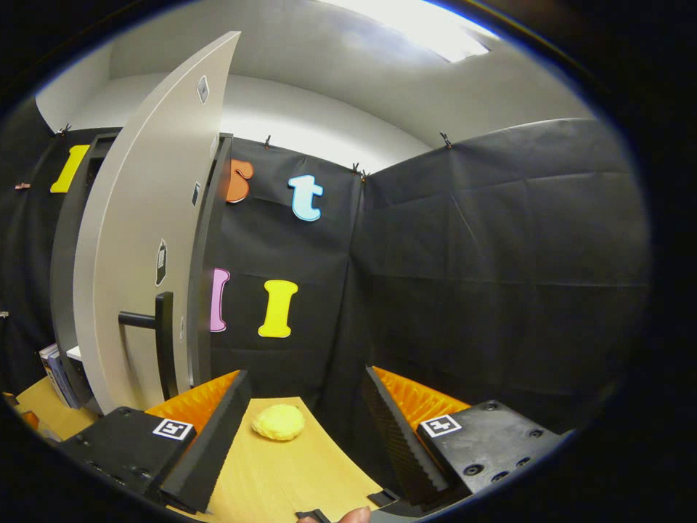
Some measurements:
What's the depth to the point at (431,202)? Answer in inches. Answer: approx. 31.7 inches
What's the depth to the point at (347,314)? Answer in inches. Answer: approx. 42.0 inches
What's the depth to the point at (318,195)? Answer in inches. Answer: approx. 42.5 inches
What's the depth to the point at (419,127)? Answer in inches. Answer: approx. 66.6 inches
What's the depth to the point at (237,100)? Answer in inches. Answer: approx. 36.8 inches
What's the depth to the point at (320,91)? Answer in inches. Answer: approx. 54.1 inches
